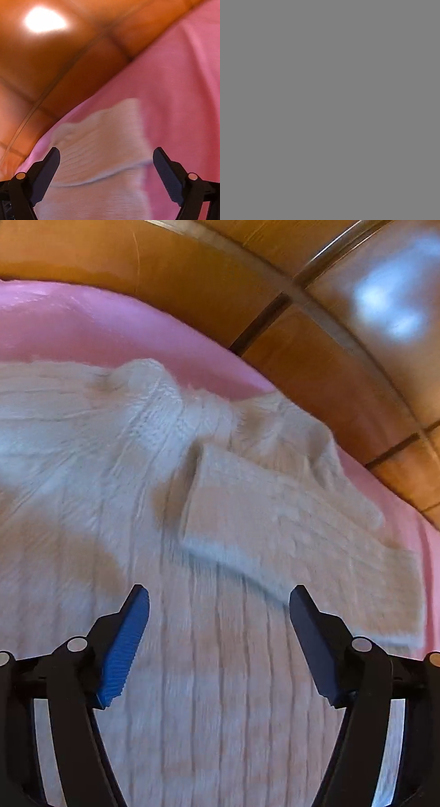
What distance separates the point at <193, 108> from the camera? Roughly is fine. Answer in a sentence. The estimated depth of the point at <193, 108> from the camera is 8 in.
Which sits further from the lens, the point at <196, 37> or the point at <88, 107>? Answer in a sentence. In terms of distance to the camera, between the point at <88, 107> and the point at <196, 37> the larger belongs to the point at <88, 107>.
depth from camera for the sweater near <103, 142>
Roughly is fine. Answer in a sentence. Judging by eye, the sweater near <103, 142> is 11 in from the camera.
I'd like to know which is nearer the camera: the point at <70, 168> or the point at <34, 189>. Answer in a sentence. Looking at the point at <70, 168> and the point at <34, 189>, the camera sits closer to the point at <34, 189>.
